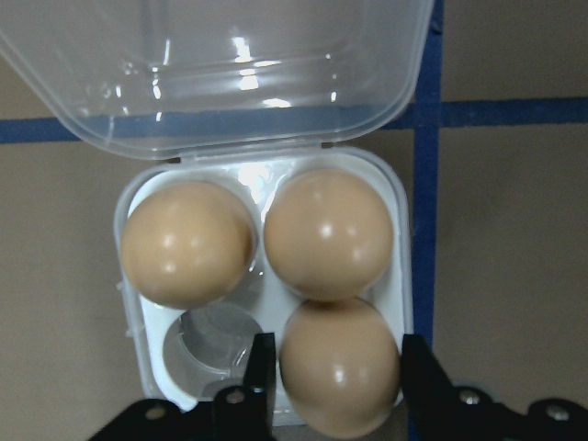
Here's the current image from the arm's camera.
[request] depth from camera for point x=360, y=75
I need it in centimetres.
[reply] Maybe 16.7 cm.
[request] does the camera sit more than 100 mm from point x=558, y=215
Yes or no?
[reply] Yes.
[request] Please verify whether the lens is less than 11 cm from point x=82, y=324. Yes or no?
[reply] No.
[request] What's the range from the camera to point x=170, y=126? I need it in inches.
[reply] Depth: 6.8 in.
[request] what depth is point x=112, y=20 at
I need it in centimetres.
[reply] 16.5 cm or so.
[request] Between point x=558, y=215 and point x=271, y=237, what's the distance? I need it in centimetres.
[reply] Around 12.5 cm, point to point.
